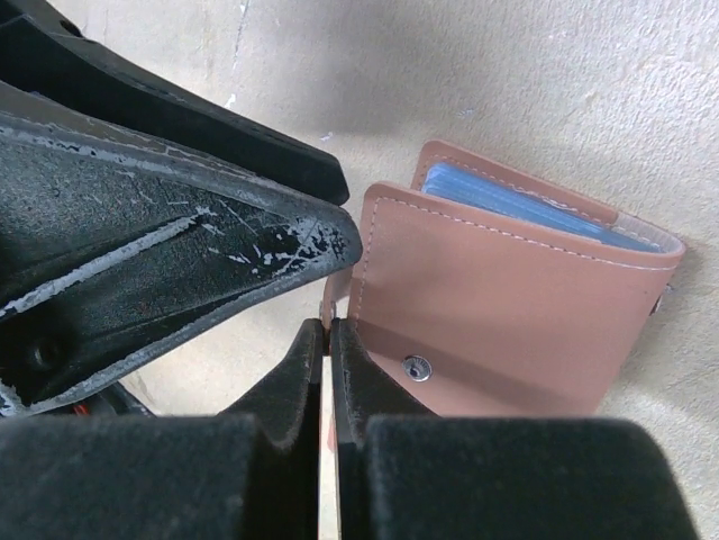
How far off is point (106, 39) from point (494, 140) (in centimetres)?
22.1

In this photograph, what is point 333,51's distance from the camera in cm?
16.9

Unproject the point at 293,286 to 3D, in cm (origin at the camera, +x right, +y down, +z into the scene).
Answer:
(-1.5, 0.4, 11.0)

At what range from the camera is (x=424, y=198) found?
0.429 ft

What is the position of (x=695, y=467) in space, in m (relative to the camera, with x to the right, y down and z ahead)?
(0.093, 0.055, 0.138)

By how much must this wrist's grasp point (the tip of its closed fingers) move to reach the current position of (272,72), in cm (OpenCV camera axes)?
(-2.4, -9.4, 4.0)

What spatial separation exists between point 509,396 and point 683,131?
0.08 m

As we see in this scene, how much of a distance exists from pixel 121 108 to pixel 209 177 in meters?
0.04

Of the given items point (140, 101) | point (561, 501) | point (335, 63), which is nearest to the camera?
point (561, 501)

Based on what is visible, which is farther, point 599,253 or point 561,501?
point 599,253

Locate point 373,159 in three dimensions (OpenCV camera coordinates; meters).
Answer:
(0.005, -0.039, 0.172)

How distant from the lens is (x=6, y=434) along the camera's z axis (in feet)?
0.10

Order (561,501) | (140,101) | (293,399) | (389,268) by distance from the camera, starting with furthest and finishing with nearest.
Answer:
(389,268) > (140,101) > (293,399) > (561,501)

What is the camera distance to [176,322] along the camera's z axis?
0.11 meters

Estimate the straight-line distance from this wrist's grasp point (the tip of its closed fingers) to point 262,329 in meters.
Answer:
0.10

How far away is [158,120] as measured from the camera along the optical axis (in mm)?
121

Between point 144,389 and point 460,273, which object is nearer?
point 460,273

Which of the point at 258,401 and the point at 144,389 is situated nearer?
the point at 258,401

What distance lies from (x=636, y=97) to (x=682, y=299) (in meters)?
0.05

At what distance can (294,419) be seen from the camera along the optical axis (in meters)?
0.07

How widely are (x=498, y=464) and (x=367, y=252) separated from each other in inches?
4.40

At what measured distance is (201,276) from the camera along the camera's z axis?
0.347 ft

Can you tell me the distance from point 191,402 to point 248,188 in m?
0.26

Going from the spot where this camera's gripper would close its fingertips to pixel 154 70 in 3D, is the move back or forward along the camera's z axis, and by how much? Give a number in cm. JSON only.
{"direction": "forward", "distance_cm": 8.5}

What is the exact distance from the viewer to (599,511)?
3.1 centimetres

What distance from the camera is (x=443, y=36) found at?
0.14m

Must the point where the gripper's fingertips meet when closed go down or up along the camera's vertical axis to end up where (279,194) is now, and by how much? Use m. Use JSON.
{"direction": "up", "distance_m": 0.033}
